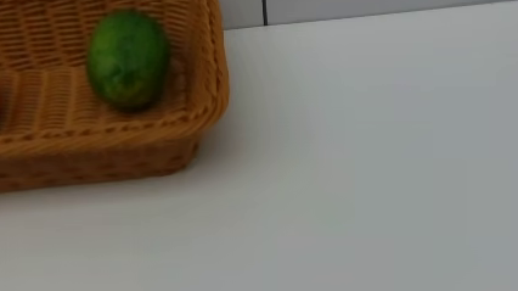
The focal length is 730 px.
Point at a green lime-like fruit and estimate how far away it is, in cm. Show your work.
Pixel: (127, 65)
Edge pixels: (112, 105), (143, 13)
Size in pixels = sqrt((143 - 112)^2 + (105 - 13)^2) = 97 px
True size ≈ 6.6 cm
Distance from the camera = focal length * true size / size in pixels = 730 * 6.6 / 97 = 49.7 cm
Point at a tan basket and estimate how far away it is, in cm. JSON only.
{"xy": [54, 136], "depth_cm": 44.5}
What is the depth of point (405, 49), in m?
0.586
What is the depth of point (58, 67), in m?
0.574
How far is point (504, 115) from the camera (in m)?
0.523
